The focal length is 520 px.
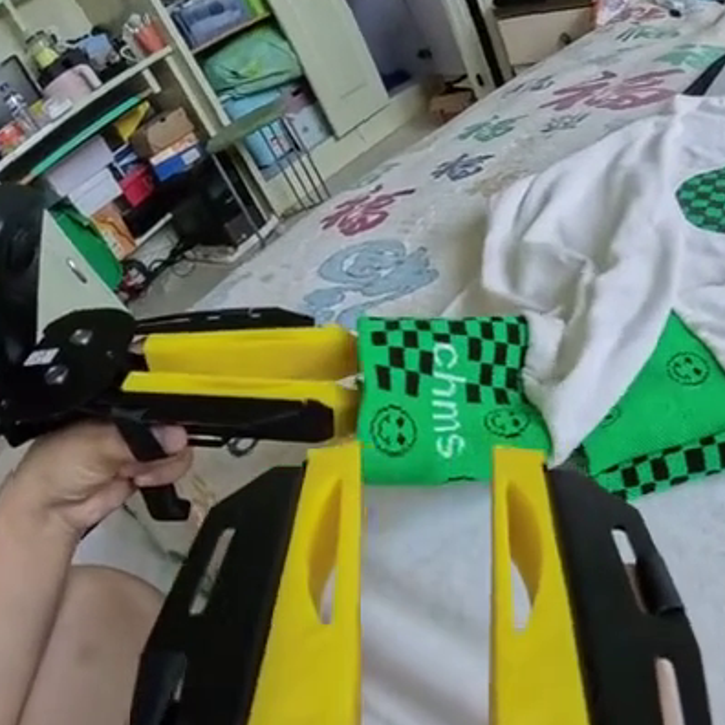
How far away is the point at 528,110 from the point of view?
1.478m

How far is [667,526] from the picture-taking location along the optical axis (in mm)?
384

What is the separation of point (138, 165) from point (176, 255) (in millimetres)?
952

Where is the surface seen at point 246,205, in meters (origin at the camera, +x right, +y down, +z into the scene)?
(-1.000, -1.353, 4.389)

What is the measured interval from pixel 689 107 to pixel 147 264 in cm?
480.4

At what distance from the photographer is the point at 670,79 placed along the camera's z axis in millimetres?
1297

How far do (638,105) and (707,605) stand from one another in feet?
4.413

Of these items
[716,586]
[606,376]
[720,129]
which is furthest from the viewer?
[720,129]

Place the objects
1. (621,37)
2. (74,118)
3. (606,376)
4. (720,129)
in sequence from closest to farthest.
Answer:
1. (606,376)
2. (720,129)
3. (621,37)
4. (74,118)

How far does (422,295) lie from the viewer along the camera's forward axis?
0.887 m

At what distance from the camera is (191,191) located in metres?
4.329

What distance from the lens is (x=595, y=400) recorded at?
1.512ft

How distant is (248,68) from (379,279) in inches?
165.00

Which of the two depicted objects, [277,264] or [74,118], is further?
[74,118]

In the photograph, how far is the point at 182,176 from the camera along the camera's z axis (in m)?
4.252

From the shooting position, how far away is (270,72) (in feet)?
14.191

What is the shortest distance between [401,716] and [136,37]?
478.9 cm

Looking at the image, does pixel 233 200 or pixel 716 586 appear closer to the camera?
pixel 716 586

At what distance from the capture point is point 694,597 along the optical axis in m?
0.329

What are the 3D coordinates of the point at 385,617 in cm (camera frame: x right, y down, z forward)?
(1.9, 24.5, 46.0)

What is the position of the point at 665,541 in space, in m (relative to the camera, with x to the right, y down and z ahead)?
(0.259, 0.145, 0.374)

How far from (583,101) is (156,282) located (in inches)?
171.84

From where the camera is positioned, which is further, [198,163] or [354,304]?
[198,163]
